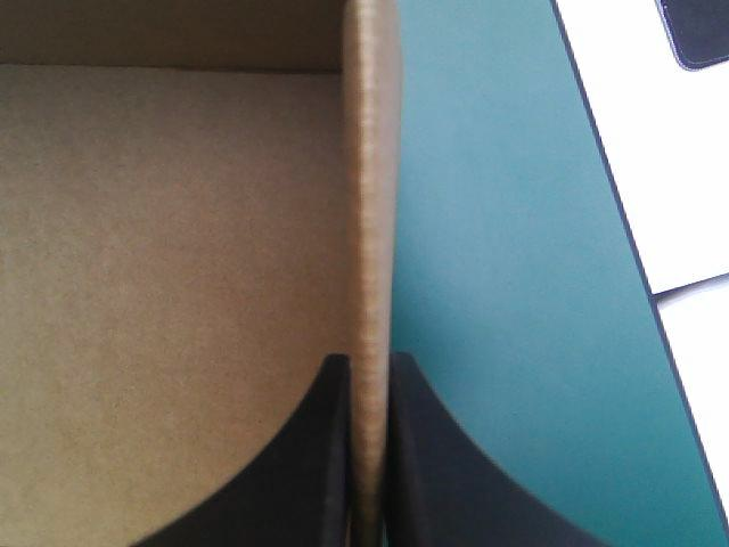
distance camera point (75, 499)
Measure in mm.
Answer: 185
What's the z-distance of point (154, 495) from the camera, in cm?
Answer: 18.6
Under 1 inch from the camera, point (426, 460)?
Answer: no
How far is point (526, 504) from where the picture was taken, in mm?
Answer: 69
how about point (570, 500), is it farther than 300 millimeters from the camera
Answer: no
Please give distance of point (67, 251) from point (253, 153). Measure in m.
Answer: 0.065
